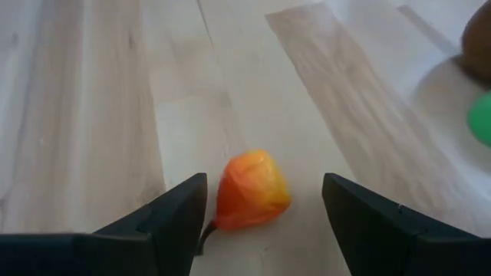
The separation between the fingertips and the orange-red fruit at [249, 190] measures 1.9 cm.
